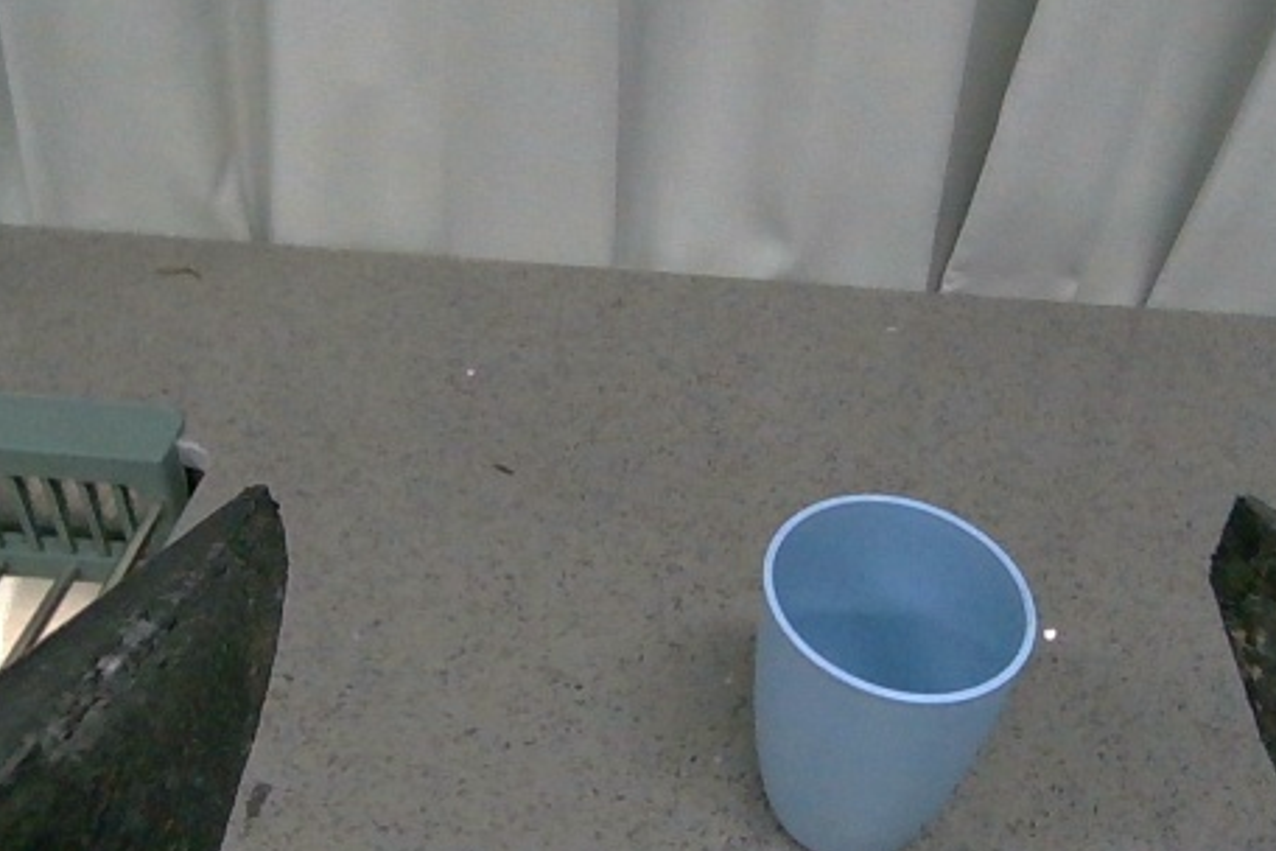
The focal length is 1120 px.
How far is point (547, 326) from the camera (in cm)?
60.7
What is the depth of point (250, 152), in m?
0.64
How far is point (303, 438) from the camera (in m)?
0.52
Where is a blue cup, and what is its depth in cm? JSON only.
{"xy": [899, 622], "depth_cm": 37.0}
